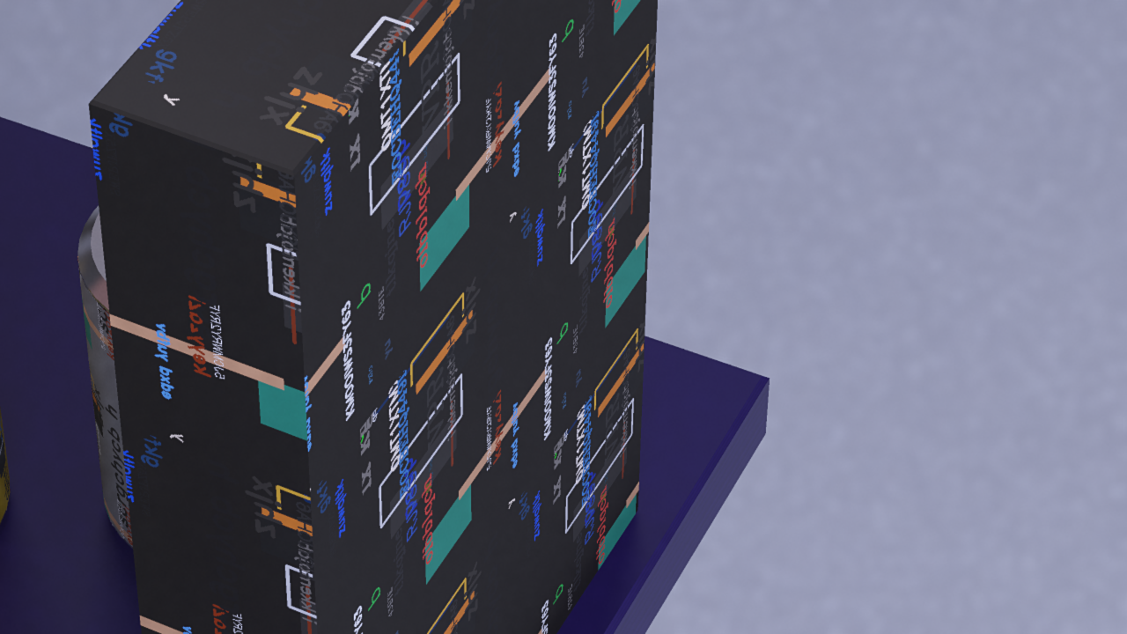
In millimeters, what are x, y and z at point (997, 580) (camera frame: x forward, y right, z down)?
(2315, 264, 161)

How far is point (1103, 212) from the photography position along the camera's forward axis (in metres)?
2.551

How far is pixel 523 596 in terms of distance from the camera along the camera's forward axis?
1096 millimetres

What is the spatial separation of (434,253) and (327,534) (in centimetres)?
7.4

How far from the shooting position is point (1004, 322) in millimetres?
2475

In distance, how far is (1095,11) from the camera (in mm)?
2700

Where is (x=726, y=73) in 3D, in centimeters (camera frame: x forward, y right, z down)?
(264.8, 11.4, -17.0)

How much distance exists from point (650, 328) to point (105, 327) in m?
1.387

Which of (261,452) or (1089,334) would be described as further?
(1089,334)

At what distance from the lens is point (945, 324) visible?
247.3cm

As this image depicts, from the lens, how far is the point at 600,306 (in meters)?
1.074

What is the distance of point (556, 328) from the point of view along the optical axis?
104.4 centimetres

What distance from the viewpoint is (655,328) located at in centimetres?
246.7

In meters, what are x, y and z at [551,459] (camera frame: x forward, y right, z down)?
(1.078, -0.003, 0.040)

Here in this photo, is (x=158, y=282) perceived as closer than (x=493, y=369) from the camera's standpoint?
Yes

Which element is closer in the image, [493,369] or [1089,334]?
[493,369]

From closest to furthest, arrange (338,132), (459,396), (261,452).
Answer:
(338,132) < (261,452) < (459,396)

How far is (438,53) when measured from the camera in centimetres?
89.6

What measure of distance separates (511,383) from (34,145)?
12.78 inches

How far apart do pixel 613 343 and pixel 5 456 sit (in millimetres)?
200

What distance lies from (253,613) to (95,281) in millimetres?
168

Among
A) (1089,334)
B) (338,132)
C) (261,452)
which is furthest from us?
(1089,334)

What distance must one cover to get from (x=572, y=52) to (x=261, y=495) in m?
0.147
